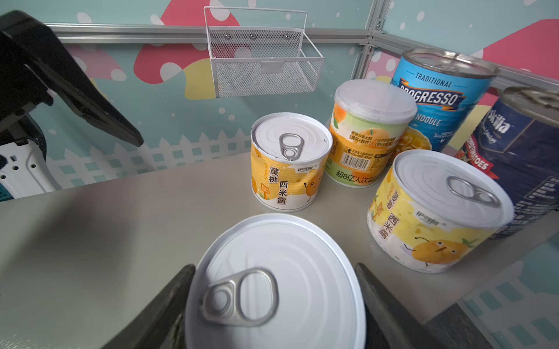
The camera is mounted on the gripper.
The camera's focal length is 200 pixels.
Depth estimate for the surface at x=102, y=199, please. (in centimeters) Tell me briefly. The surface at x=102, y=199 lies at roughly 19.2 centimeters from the camera.
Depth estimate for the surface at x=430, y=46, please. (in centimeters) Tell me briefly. The surface at x=430, y=46 lies at roughly 46.1 centimeters from the camera.
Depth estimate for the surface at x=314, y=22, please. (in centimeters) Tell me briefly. The surface at x=314, y=22 lies at roughly 54.9 centimeters from the camera.
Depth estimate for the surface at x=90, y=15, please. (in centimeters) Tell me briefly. The surface at x=90, y=15 lies at roughly 40.5 centimeters from the camera.
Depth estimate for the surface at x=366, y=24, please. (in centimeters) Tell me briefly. The surface at x=366, y=24 lies at roughly 59.5 centimeters from the camera.
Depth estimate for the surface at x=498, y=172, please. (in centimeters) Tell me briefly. The surface at x=498, y=172 lies at roughly 15.5 centimeters from the camera.
